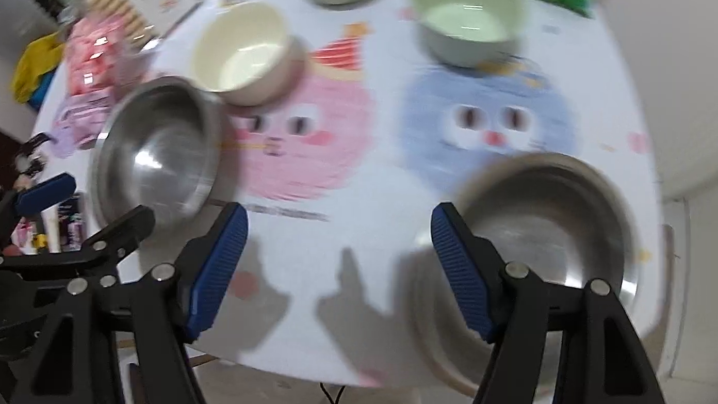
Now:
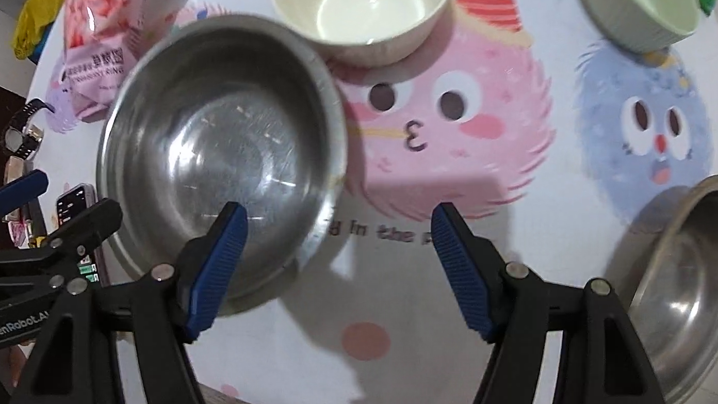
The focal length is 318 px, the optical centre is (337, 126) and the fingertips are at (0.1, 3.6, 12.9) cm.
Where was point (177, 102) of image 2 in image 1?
[141, 133]
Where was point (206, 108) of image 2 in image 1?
[158, 136]
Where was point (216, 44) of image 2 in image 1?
[163, 94]
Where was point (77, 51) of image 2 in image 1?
[78, 98]
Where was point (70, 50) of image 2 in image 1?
[73, 96]
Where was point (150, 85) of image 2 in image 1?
[124, 123]
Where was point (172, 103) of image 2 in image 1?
[138, 134]
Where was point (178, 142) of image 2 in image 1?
[140, 158]
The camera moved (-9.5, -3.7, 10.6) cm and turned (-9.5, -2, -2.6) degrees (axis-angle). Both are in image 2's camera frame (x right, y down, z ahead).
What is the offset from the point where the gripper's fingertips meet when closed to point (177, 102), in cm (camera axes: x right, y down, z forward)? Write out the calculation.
In image 1: (141, 133)
Lens distortion: significant, but it mostly cancels in the depth
With the camera's turn undone = (141, 133) rotated by (9.5, 2, 2.6) degrees = (155, 72)
Shift in y = 72 - 102 = -30 px
Pixels from centre = 72 - 126 = -54 px
Depth = (focal length × move down - pixels from centre × move ahead) / shift = (318 × (-3.7) - (-54) × 10.6) / (-30) = (-1176.6 - (-572.4)) / (-30) = -604.2 / (-30) = 20.1 cm
Right of the camera ≈ -11.2 cm
Down from the camera ≈ -1.7 cm
Offset = (right, down, depth) - fingertips = (-11.2, -1.7, 20.1) - (0.1, 3.6, 12.9) = (-11.3, -5.3, 7.2) cm
Is that point where the fingertips would close? no
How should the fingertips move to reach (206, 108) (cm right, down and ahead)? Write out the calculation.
In image 1: (158, 136)
Lens distortion: too large to triangulate
Depth by eye ≈ 21.2 cm
Right of the camera ≈ -9.4 cm
Down from the camera ≈ -1.2 cm
Offset = (right, down, depth) - fingertips = (-9.4, -1.2, 21.2) - (0.1, 3.6, 12.9) = (-9.5, -4.8, 8.3) cm
Is that point where the fingertips would close? no
